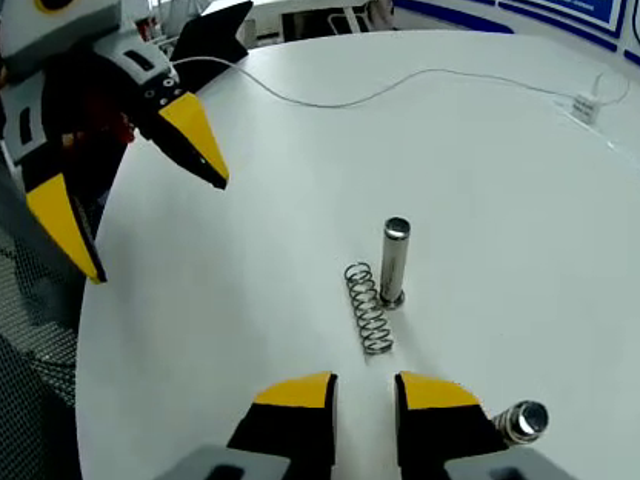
The estimated distance from the pin located at x=394, y=260 to the spring located at x=368, y=306 is 1.6 inches.
The range from the camera to the pin located at x=394, y=260 is 5.7 inches.
Seen from the camera, the spring located at x=368, y=306 lies at a depth of 6.8 inches.
The range from the camera to the spot at x=462, y=146 is 10.8 inches.
The spot at x=245, y=190 appears at a camera distance of 10.2 inches.
Between the spot at x=346, y=245 and the spot at x=351, y=114, the one lying at greater depth is the spot at x=351, y=114.
From the lens, the spot at x=426, y=274 is about 7.3 inches away.
